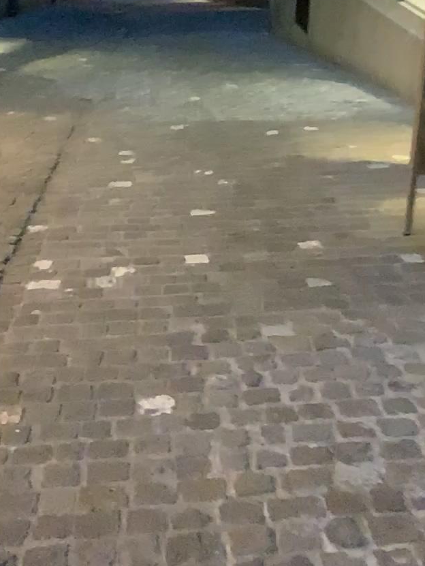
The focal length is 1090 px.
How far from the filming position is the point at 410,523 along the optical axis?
2.35 meters

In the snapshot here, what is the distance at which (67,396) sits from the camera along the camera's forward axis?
2.97m

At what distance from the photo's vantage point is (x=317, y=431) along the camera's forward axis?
2.74m

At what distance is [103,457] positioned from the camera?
2.65 meters

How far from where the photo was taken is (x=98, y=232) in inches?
171

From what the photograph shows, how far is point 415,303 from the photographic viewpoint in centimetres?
357

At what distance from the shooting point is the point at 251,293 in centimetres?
368

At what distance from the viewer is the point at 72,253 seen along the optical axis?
411 cm
